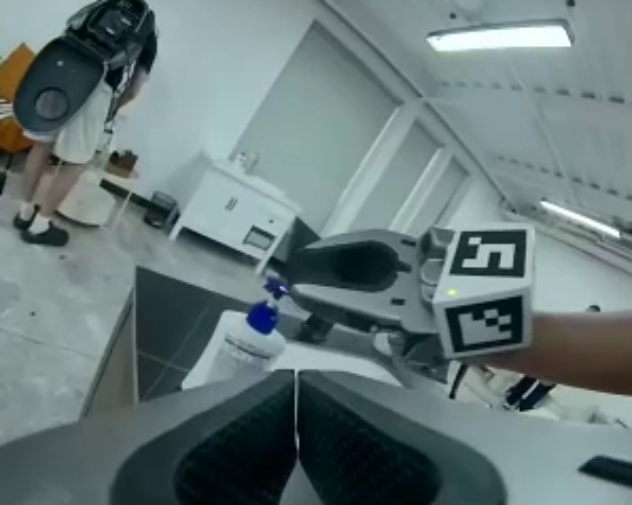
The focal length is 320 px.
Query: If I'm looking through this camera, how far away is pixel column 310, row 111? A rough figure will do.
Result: 325 centimeters.
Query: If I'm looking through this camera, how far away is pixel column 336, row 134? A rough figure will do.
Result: 353 centimeters.
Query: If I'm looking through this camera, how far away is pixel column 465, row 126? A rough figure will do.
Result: 402 centimeters.
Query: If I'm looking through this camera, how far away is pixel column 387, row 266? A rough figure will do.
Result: 29 centimeters.
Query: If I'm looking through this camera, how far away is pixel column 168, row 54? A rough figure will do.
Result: 235 centimeters.
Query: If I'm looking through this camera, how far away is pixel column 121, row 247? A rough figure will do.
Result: 198 centimeters.
